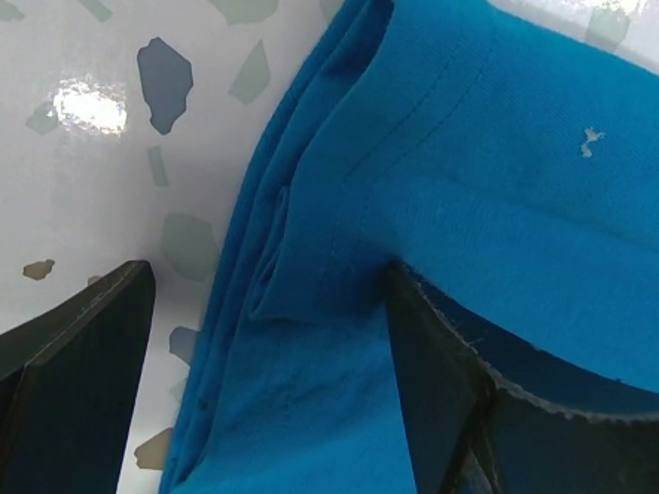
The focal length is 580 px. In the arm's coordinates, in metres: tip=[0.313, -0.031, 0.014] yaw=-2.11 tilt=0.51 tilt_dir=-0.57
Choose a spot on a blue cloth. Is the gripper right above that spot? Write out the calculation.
Blue cloth: at (566, 191)
Where the gripper would land: (267, 273)
Offset right in the picture ≈ 0.074 m
Offset up in the picture ≈ 0.022 m
Picture right, in the arm's axes = (cos(yaw), sin(yaw)) = (cos(-2.11), sin(-2.11)) = (-0.513, -0.858)
Picture up, in the arm's axes = (-sin(yaw), cos(yaw)) = (0.858, -0.513)
Move = offset right × picture right + offset up × picture up = 0.074 × (-0.513, -0.858) + 0.022 × (0.858, -0.513) = (-0.019, -0.075) m
Goal = tip + move = (0.313, -0.031) + (-0.019, -0.075) = (0.294, -0.106) m
Distance to move = √((-0.019)² + (-0.075)²) = 0.077 m
Lined up (within 0.02 m)? 0.077 ≥ 0.02, so no
